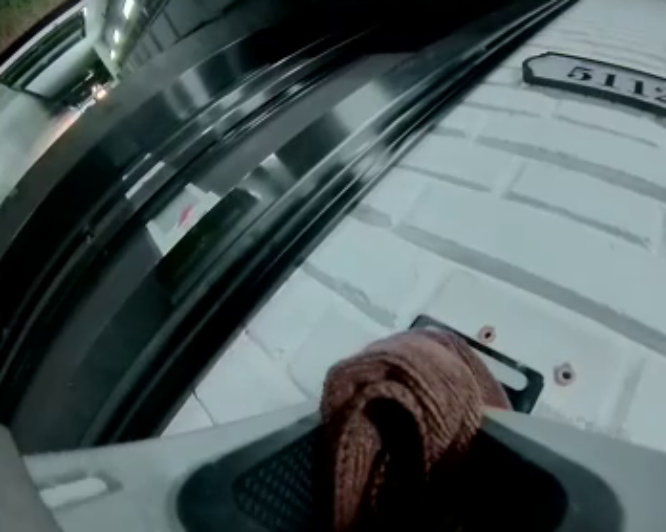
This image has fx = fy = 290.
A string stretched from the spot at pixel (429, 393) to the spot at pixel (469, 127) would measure 28 cm.
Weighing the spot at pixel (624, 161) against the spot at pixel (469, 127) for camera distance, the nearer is the spot at pixel (624, 161).
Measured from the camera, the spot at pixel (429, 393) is 7 cm away.
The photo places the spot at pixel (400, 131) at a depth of 26 cm.
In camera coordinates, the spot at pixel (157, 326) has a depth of 20 cm.
